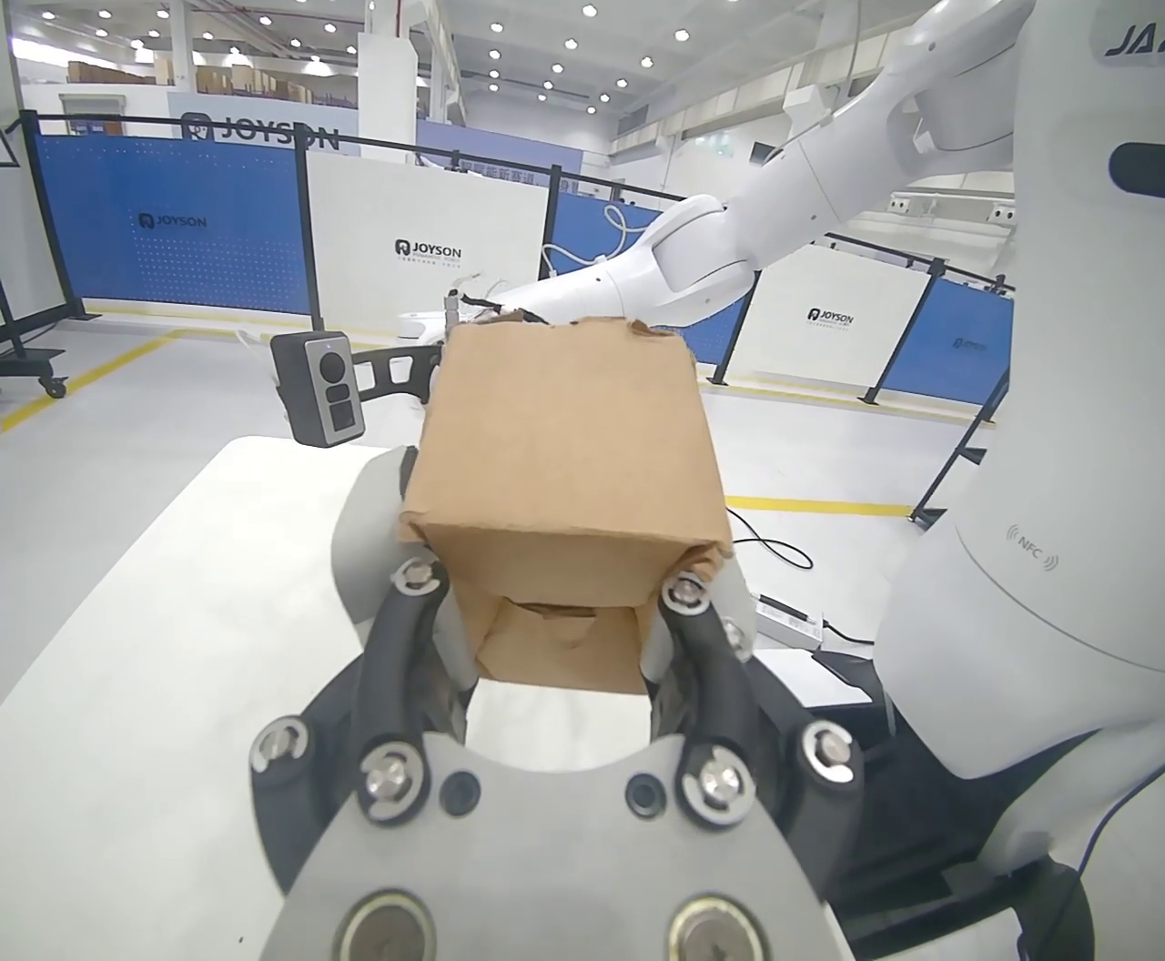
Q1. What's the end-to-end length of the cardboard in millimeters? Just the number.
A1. 110

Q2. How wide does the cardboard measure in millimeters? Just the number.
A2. 69

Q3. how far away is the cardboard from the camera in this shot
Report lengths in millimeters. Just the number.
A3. 96

